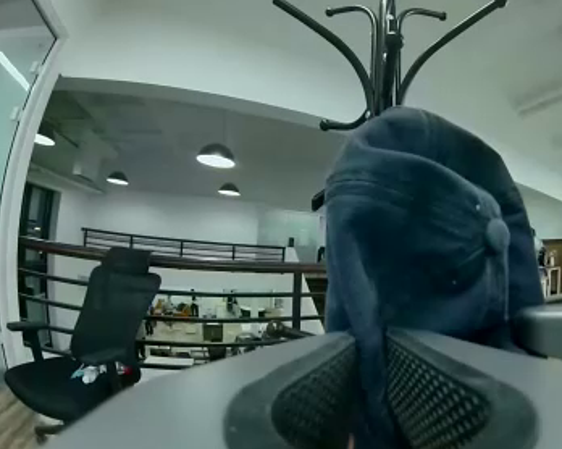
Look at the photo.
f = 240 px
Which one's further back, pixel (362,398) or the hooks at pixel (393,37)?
The hooks at pixel (393,37).
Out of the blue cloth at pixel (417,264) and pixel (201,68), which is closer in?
The blue cloth at pixel (417,264).
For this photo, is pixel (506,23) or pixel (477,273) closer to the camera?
Pixel (477,273).
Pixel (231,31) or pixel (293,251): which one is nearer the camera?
Pixel (231,31).
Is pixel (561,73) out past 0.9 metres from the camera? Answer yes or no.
Yes.
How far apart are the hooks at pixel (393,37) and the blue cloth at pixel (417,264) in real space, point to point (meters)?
0.23 metres.
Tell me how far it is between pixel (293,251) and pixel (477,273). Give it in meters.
6.69 metres.
